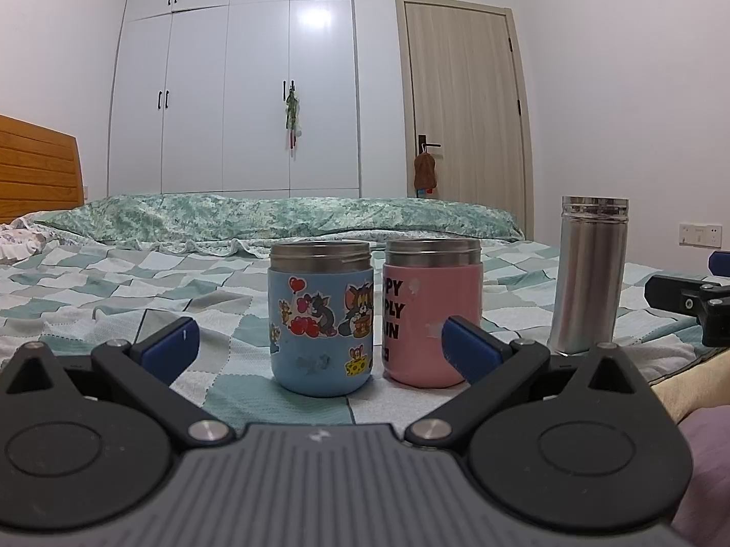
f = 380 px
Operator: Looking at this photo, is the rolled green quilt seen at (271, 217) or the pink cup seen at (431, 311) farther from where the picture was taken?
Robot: the rolled green quilt
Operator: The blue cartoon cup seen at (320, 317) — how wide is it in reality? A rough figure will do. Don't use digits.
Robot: eight centimetres
